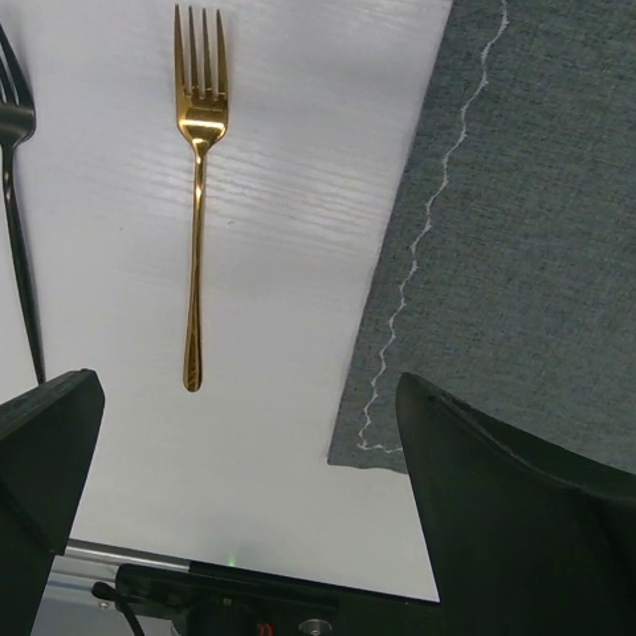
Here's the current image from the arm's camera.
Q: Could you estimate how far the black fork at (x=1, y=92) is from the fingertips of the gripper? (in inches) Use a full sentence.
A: The black fork at (x=1, y=92) sits 7.4 in from the gripper's fingertips.
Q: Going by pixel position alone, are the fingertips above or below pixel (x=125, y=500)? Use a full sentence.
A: The fingertips appear above pixel (x=125, y=500) in the picture.
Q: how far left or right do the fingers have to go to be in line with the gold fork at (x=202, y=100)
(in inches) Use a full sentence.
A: The horizontal offset in the image from the tool tip to the gold fork at (x=202, y=100) is 1.0 in left.
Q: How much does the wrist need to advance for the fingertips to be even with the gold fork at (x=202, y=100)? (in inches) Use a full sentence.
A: The forward offset of the gold fork at (x=202, y=100) from the gripper's fingertips along the gripper's axis is 5.6 in.
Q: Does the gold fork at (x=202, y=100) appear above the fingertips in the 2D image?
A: Yes.
